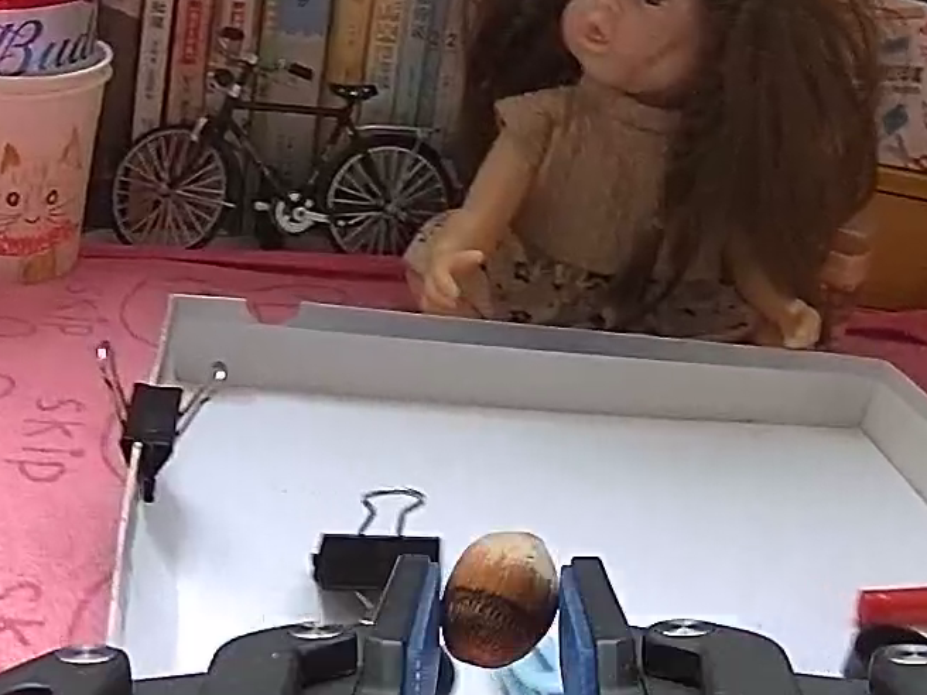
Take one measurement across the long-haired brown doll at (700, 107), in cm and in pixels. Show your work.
Physical size ≈ 19.1 cm
Opposite edges: (464, 85), (872, 123)
Size in the image = √((872 − 464)² + (123 − 85)²) = 410 px
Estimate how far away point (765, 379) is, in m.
0.433
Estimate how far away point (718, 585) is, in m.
0.326
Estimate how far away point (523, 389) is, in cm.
40.9
